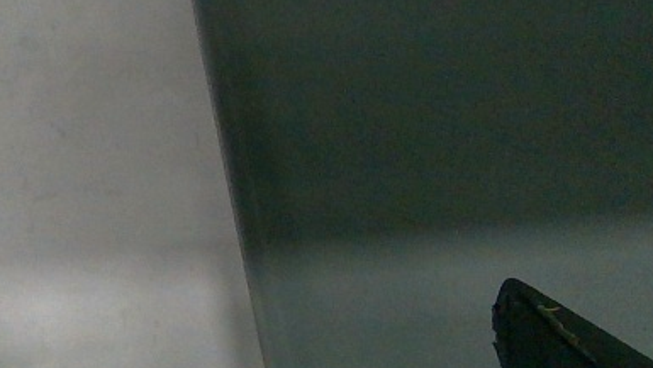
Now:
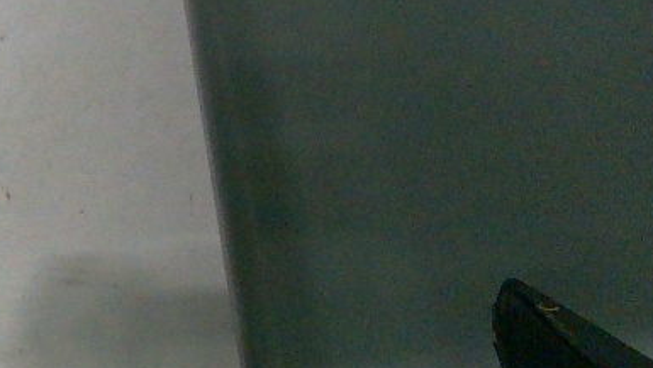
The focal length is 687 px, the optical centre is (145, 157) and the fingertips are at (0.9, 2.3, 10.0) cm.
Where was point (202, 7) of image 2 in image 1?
[206, 7]
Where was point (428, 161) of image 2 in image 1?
[388, 133]
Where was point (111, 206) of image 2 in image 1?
[138, 146]
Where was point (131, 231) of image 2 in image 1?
[154, 164]
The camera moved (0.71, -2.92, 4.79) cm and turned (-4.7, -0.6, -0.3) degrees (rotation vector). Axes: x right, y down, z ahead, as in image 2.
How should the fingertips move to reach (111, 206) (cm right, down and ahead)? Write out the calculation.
In image 1: (138, 146)
Lens distortion: small
With the camera's turn undone = (138, 146) rotated by (4.7, 0.6, 0.3) degrees = (145, 89)
Parallax in y = 89 - 206 = -117 px
Pixels from centre = 89 - 157 = -68 px
Depth = (focal length * move down - pixels from centre * move ahead) / parallax = (687 * (-2.92) - (-68) * 4.79) / (-117) = (-2006.04 - (-325.72)) / (-117) = -1680.32 / (-117) = 14.4 cm
Right of the camera = (x - centre x) * depth / focal length = (111 - 145) * 14.4 / 687 = -0.7 cm
Down from the camera = (y - centre y) * depth / focal length = (206 - 157) * 14.4 / 687 = 1.0 cm
Offset = (right, down, depth) - fingertips = (-0.7, 1.0, 14.4) - (0.9, 2.3, 10.0) = (-1.6, -1.3, 4.4) cm
Would the fingertips close on that exact spot? no
